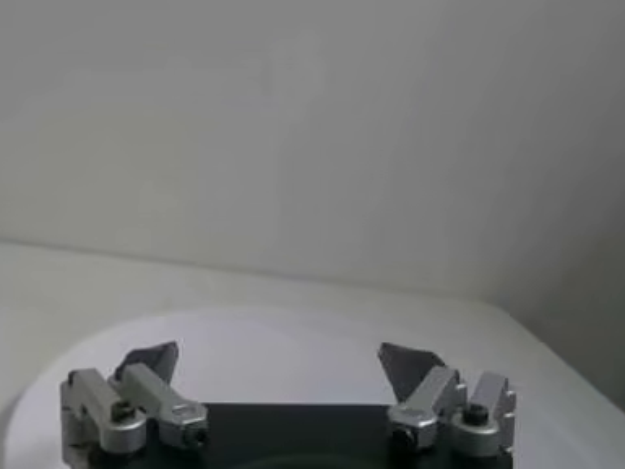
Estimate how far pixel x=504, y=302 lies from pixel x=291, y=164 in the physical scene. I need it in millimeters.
306 millimeters

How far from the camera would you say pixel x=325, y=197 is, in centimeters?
60.5 centimeters

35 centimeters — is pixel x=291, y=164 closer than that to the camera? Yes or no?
no

